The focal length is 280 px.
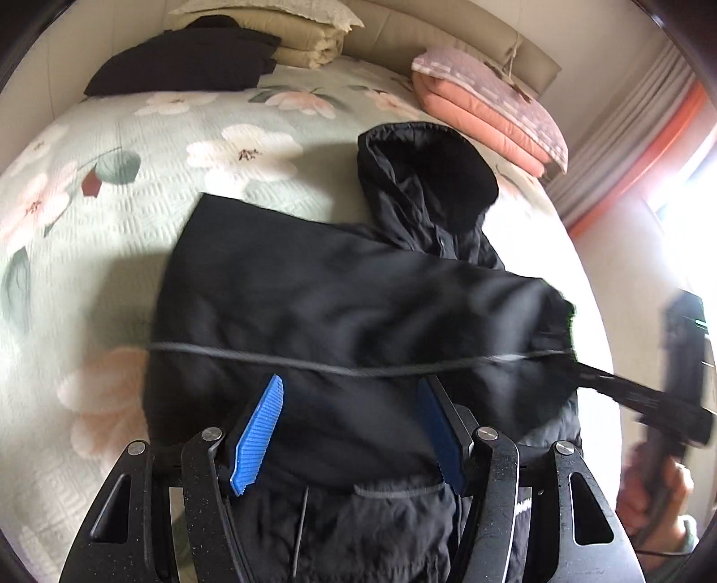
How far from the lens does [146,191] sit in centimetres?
28.1

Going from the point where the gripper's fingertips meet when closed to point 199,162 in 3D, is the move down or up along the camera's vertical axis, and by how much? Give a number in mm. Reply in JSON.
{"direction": "up", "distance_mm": 253}

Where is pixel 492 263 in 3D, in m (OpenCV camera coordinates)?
(0.214, -0.064, 0.387)

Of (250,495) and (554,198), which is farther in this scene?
(554,198)

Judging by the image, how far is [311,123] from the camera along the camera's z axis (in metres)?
0.48

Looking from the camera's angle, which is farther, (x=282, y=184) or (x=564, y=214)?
(x=564, y=214)

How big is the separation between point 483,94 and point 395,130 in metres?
0.71

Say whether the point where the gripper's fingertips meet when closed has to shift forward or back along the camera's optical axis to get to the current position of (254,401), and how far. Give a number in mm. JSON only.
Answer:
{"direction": "back", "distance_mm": 40}

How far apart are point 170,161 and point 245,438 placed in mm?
438

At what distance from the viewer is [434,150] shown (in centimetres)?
41.6

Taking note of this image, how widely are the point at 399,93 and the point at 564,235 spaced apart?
0.81m

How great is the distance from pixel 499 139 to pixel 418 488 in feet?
3.72

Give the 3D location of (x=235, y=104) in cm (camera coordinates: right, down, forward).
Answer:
(-26.0, -44.1, 45.0)

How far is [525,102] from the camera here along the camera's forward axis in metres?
0.70

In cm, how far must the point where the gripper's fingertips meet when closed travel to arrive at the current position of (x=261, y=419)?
5.4

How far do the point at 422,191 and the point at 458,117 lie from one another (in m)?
0.67

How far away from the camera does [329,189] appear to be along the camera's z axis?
390mm

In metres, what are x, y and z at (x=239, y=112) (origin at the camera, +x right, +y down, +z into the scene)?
(-0.235, -0.396, 0.435)

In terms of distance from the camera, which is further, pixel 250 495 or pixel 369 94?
pixel 369 94

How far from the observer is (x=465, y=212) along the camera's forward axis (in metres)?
0.42

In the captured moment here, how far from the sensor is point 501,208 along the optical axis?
0.60m

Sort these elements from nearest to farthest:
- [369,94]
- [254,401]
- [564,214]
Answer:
[254,401]
[369,94]
[564,214]

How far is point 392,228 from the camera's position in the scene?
1.055ft

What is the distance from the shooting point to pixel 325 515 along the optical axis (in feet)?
0.58

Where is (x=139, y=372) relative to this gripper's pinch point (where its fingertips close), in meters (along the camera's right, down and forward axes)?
(-0.196, 0.026, 0.063)

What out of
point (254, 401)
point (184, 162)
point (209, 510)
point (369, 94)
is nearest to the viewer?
point (209, 510)

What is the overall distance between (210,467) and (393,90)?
119.0cm
